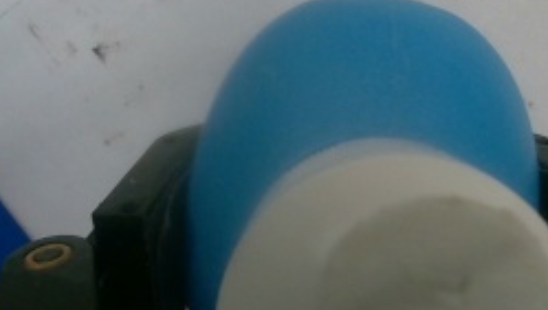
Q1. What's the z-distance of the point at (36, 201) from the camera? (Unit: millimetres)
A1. Its depth is about 242 mm.

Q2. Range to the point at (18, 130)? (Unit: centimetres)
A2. About 23.6 cm from the camera.

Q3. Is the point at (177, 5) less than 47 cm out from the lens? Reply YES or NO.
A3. YES.

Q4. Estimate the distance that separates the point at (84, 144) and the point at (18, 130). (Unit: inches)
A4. Best guess: 1.3 in.

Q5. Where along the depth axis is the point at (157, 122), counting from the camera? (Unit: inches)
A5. Its depth is about 9.1 in.

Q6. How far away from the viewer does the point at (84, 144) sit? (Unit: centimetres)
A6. Somewhere near 23.6 cm.

